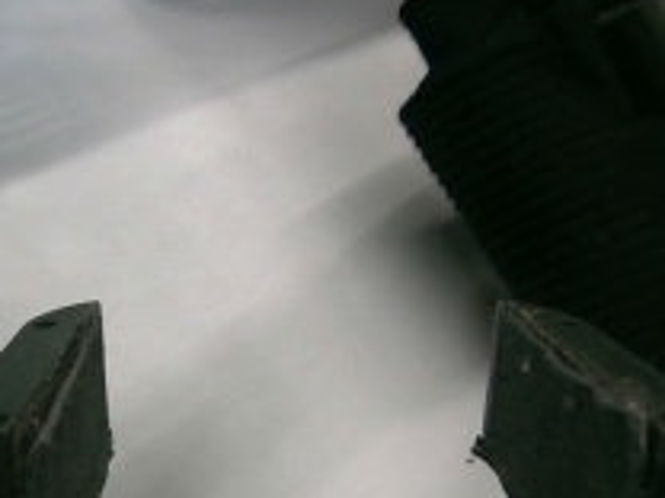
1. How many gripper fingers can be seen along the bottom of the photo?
Two gripper fingers can be seen.
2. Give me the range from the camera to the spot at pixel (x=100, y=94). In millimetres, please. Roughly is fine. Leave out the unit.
182
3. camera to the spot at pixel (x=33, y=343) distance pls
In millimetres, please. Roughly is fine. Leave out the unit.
76
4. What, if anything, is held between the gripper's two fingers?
Nothing is held between the gripper's fingers.
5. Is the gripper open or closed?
The gripper is open.
